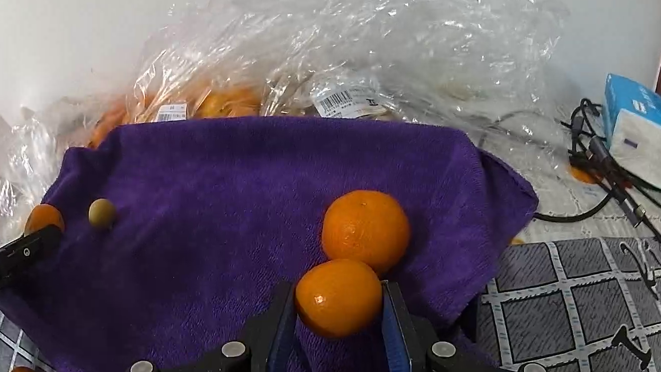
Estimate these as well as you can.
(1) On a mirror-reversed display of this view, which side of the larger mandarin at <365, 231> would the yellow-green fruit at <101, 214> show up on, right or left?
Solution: Right
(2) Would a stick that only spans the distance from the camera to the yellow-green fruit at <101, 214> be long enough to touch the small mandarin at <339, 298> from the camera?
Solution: Yes
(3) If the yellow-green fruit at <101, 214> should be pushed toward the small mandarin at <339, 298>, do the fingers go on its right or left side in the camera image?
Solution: Left
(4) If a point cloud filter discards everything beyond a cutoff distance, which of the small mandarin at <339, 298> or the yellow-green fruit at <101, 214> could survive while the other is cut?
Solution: The small mandarin
